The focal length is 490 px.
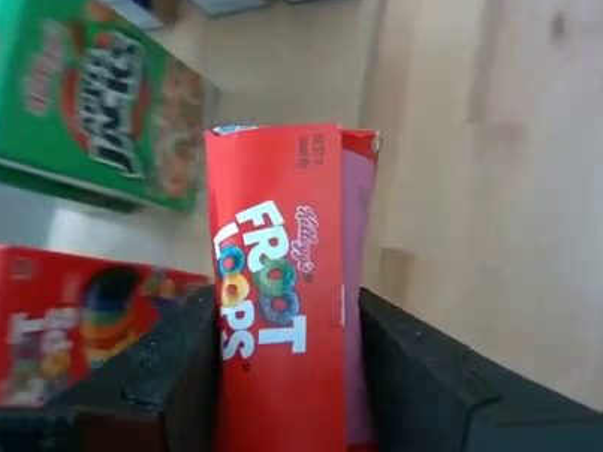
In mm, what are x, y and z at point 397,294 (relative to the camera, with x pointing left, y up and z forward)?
(-66, -48, 355)

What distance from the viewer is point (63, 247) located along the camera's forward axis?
0.29 m

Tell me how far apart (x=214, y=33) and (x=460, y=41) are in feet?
0.63

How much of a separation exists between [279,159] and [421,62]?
0.32m

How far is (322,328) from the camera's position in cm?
8.3

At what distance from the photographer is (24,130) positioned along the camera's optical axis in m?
0.16

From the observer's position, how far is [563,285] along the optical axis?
31.7 cm

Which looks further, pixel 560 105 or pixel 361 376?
pixel 560 105

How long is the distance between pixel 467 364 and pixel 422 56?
13.48 inches

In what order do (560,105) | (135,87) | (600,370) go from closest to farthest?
1. (135,87)
2. (600,370)
3. (560,105)

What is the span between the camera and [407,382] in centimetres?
7.7

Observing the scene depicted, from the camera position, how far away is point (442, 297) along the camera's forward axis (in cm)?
34.3

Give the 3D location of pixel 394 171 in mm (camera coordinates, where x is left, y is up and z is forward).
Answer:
(-67, 40, 370)

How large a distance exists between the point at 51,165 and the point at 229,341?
131 millimetres

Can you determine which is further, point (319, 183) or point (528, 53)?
point (528, 53)

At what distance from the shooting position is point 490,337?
328 mm

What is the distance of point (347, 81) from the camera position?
234mm

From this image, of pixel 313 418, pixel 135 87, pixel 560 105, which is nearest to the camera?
pixel 313 418

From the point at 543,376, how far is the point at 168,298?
235 millimetres

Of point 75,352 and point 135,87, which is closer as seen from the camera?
point 75,352

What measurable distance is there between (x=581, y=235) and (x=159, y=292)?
25.7 centimetres

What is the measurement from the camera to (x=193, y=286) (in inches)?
9.37

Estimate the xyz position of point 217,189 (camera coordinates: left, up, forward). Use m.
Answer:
(0.016, 0.007, 0.092)
